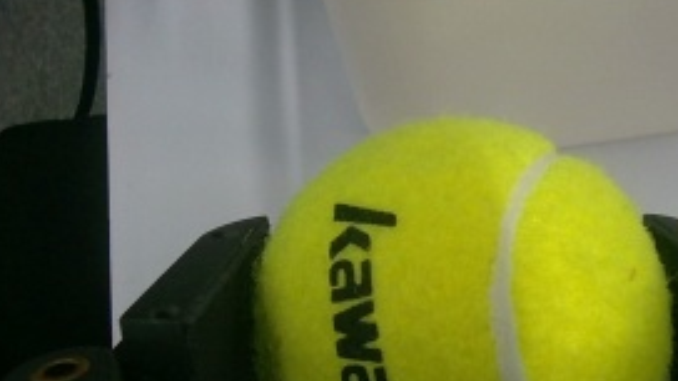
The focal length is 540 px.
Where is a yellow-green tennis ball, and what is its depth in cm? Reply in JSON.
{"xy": [464, 332], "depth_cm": 7.0}
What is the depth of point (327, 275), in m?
0.08
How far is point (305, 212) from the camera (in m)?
0.08
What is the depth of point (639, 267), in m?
0.08
